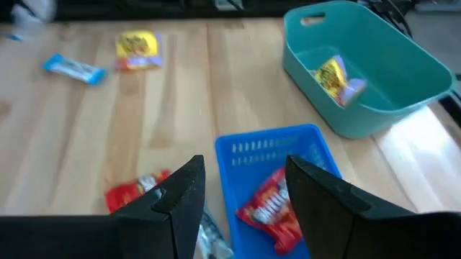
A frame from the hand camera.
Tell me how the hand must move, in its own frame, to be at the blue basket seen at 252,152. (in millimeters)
right by 15 mm, then down by 63 mm, then forward by 142 mm
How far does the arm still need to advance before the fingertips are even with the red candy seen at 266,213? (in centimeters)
10.0 cm
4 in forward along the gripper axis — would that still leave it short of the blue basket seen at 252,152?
yep
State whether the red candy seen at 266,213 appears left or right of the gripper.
right
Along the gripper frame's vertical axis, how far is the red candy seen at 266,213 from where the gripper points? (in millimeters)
down by 112 mm
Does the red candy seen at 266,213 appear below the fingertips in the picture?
yep
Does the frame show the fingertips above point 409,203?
yep
